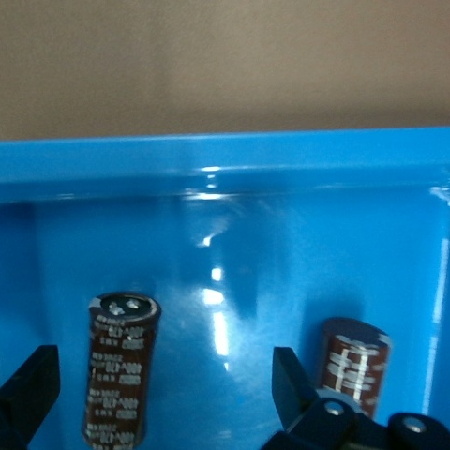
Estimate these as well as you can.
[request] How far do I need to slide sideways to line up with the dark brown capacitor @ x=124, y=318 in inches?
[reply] Left 0.6 in.
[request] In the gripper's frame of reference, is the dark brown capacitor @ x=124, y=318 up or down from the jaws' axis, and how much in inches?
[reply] Up 1.1 in.
